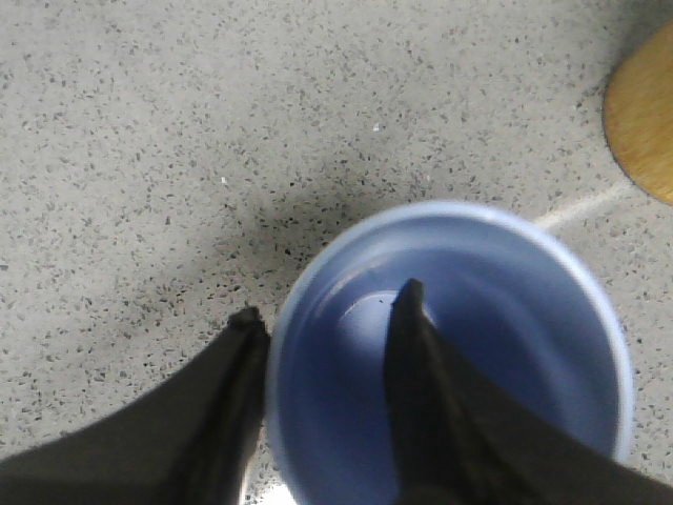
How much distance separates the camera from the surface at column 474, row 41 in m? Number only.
0.234

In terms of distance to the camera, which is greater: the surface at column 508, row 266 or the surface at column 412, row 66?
surface at column 412, row 66

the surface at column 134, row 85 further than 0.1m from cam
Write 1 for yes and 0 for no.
1

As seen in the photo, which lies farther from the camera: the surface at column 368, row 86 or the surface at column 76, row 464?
surface at column 368, row 86

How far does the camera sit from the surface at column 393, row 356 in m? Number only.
0.125

